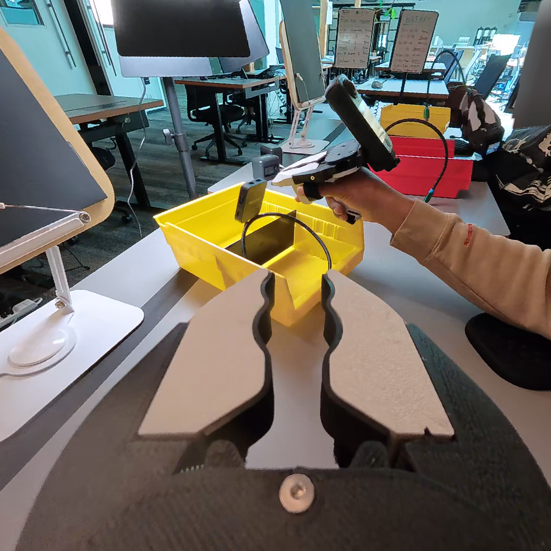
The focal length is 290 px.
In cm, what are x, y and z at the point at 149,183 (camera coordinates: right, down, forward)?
(-118.9, -86.9, 298.4)

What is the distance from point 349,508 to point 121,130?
2.205 metres

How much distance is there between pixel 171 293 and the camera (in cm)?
51.0

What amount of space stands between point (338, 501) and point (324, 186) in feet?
1.396

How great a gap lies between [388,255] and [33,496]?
59.5 centimetres

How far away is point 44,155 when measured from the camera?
1.200 ft

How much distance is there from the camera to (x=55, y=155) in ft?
1.227

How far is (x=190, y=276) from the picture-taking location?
54.5cm

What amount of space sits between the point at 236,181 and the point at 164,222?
1.418 ft

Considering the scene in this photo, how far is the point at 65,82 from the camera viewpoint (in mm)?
4399

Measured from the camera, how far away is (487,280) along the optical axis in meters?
0.373

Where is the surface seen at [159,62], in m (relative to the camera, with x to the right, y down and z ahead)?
(-0.226, -0.422, 0.633)

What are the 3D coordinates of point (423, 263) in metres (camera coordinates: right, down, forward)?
(0.223, -0.017, 0.421)

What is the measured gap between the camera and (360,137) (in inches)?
14.84

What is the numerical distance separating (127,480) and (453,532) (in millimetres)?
57

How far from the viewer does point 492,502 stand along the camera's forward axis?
0.047 meters

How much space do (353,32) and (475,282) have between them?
2.405m

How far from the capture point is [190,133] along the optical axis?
4.562 m
